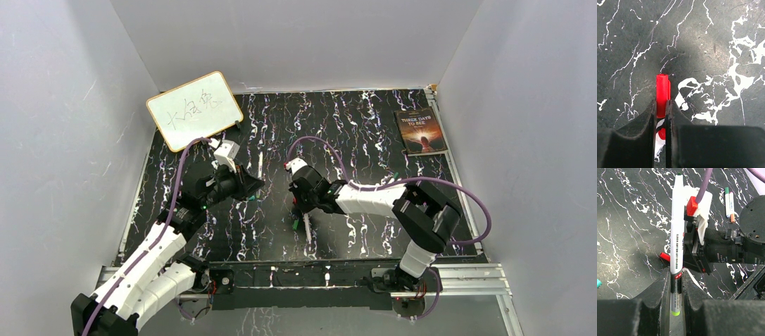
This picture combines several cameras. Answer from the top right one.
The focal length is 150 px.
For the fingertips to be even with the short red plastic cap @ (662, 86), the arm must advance 0.6 cm.
